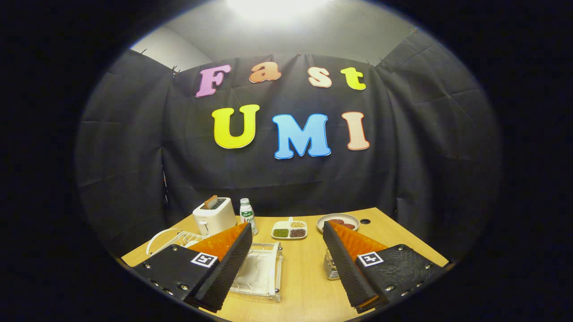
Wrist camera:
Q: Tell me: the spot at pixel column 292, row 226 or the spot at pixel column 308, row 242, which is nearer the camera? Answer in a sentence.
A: The closer one is the spot at pixel column 308, row 242.
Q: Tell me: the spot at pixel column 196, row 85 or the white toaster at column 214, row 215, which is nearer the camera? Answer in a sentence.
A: The closer one is the white toaster at column 214, row 215.
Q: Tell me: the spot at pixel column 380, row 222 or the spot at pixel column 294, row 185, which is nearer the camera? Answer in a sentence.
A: The closer one is the spot at pixel column 380, row 222.
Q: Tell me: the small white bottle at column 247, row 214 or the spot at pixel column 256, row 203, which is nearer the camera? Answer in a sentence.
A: The closer one is the small white bottle at column 247, row 214.
